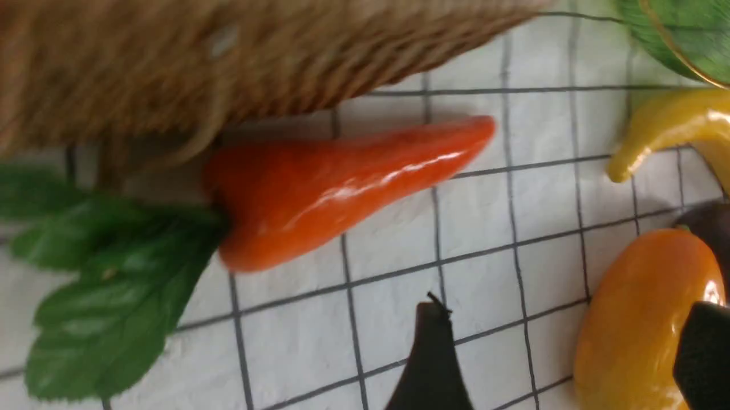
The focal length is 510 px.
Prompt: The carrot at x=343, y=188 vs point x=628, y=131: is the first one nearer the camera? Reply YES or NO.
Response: YES

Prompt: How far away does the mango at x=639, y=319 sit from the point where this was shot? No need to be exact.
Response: approximately 247 millimetres

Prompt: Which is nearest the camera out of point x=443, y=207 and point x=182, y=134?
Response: point x=182, y=134

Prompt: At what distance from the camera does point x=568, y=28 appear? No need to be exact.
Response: approximately 282 millimetres

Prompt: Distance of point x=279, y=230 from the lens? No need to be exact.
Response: approximately 161 millimetres

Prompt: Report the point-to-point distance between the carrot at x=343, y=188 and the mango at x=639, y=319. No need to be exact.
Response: approximately 166 millimetres

